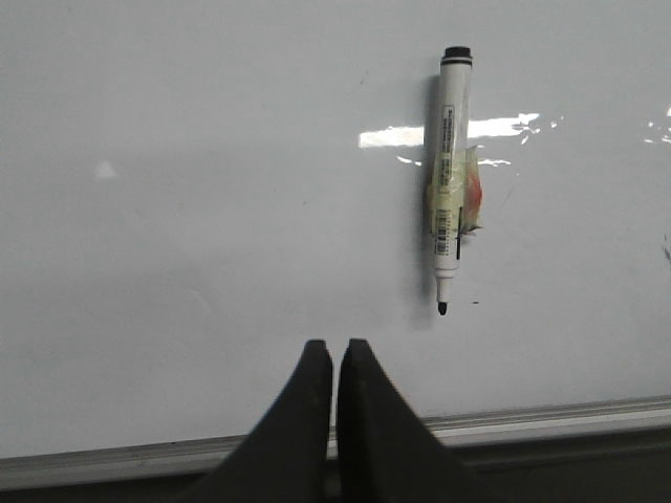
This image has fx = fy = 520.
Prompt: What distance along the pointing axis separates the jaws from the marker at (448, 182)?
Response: 152 millimetres

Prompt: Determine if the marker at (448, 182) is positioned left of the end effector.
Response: no

